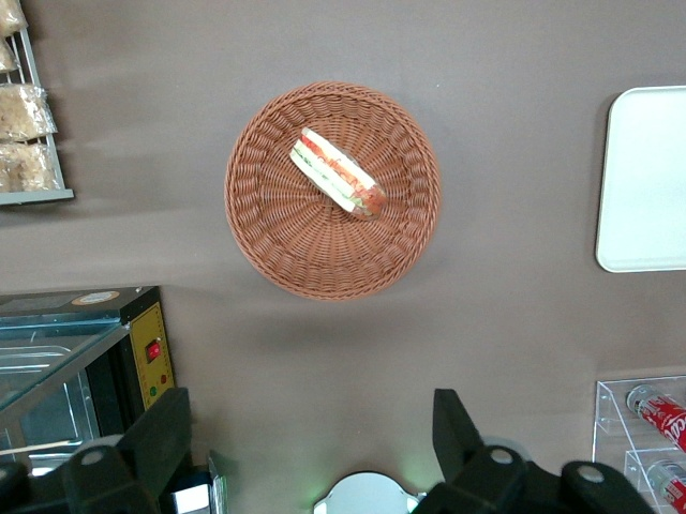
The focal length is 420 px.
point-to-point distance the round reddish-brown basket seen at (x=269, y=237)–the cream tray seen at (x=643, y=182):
0.557 m.
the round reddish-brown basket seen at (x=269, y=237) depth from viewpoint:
0.614 m.
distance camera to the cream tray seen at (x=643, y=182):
0.608 m.
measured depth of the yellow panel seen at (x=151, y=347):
0.599 m.
